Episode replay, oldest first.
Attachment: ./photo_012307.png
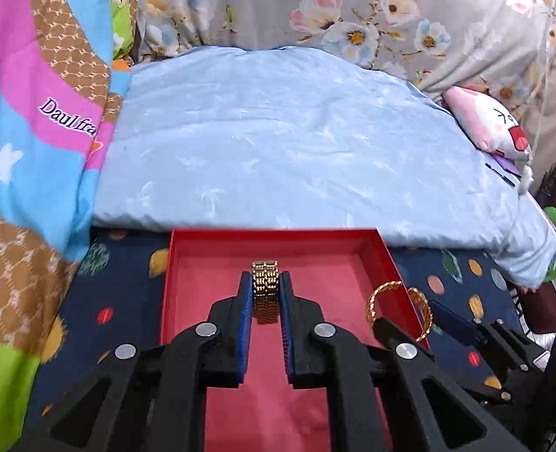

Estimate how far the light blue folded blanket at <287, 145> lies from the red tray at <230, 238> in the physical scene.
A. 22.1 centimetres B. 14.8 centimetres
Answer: A. 22.1 centimetres
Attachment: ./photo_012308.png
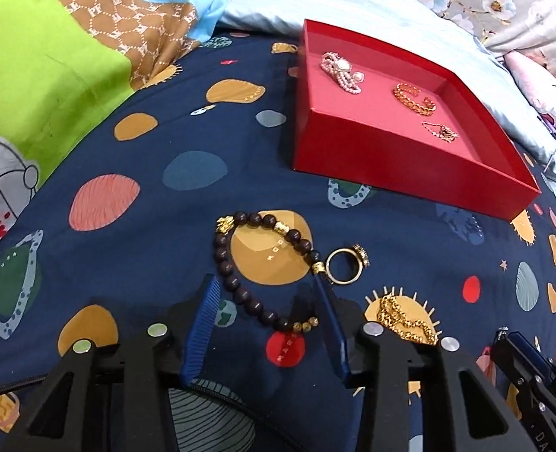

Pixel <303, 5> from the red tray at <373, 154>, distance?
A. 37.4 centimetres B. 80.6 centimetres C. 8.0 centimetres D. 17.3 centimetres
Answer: A. 37.4 centimetres
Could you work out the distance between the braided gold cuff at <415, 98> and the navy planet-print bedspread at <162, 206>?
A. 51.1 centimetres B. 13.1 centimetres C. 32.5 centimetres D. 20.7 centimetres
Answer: C. 32.5 centimetres
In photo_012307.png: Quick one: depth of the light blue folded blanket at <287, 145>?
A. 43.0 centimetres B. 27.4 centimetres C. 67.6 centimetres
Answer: A. 43.0 centimetres
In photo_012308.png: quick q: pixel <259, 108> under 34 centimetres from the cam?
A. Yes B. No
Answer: A. Yes
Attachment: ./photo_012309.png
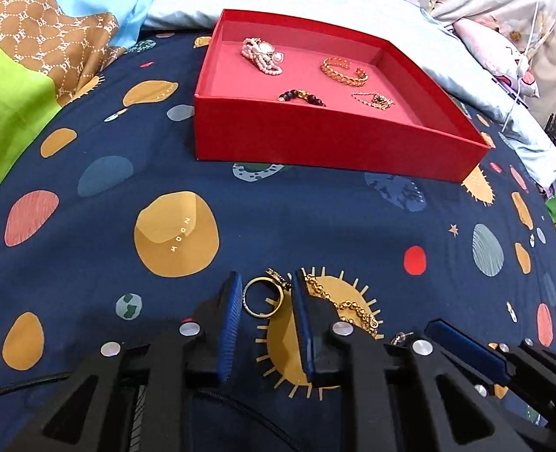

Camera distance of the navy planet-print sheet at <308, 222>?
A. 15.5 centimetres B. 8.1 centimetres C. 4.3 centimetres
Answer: A. 15.5 centimetres
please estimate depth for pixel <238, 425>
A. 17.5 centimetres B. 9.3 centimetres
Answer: B. 9.3 centimetres
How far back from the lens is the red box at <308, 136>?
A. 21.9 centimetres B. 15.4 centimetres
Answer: B. 15.4 centimetres
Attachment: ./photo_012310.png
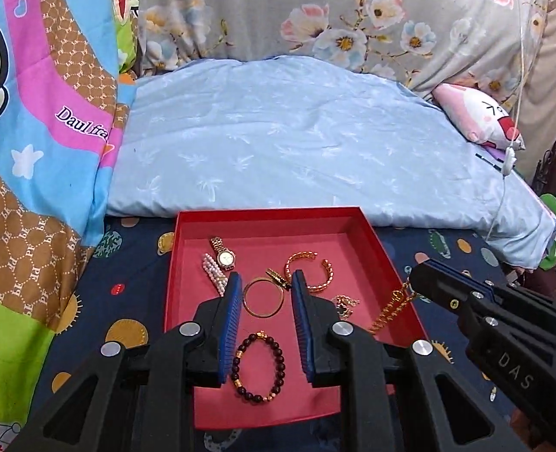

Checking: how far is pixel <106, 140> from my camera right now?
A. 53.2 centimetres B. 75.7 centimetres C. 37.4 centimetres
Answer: C. 37.4 centimetres
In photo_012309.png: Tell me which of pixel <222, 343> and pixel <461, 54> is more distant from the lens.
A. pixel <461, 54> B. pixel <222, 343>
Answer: A. pixel <461, 54>
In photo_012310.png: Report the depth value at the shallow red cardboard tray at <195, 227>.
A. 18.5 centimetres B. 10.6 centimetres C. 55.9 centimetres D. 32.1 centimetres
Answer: D. 32.1 centimetres
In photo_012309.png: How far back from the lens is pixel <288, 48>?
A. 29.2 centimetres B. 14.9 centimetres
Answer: A. 29.2 centimetres
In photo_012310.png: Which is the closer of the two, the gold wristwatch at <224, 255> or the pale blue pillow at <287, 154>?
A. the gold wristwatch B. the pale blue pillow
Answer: A. the gold wristwatch
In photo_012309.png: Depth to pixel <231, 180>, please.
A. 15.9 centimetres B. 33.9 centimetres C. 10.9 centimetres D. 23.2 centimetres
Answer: A. 15.9 centimetres
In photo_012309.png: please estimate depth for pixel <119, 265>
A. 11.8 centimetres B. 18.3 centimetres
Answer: A. 11.8 centimetres
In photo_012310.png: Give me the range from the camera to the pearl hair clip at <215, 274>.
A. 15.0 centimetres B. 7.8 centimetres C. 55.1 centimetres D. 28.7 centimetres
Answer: D. 28.7 centimetres
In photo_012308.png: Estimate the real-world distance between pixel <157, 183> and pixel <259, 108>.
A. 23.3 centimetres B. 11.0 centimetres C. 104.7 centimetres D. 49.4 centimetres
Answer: B. 11.0 centimetres
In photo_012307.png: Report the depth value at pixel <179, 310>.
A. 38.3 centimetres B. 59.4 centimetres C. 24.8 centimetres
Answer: C. 24.8 centimetres
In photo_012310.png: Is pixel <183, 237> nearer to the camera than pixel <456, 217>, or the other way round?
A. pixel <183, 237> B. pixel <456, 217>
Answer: A. pixel <183, 237>
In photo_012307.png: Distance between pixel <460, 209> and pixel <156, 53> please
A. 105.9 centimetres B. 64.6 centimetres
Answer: A. 105.9 centimetres
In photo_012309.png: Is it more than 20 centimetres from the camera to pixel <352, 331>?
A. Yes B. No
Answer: B. No
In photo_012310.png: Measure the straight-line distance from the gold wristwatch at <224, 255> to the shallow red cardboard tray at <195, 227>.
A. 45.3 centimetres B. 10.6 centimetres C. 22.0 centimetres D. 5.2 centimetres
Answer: D. 5.2 centimetres
